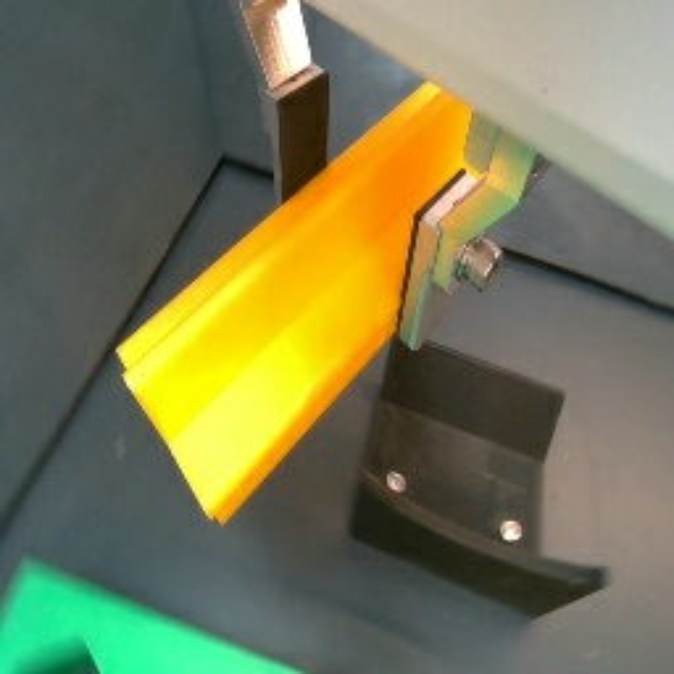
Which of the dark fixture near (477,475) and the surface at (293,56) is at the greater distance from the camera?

dark fixture near (477,475)

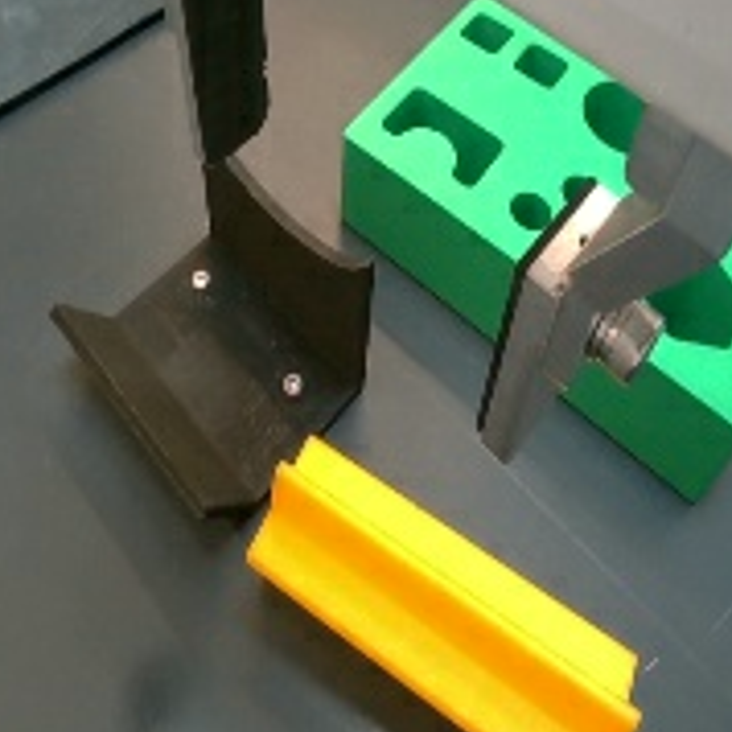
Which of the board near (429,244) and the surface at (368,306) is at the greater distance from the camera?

board near (429,244)

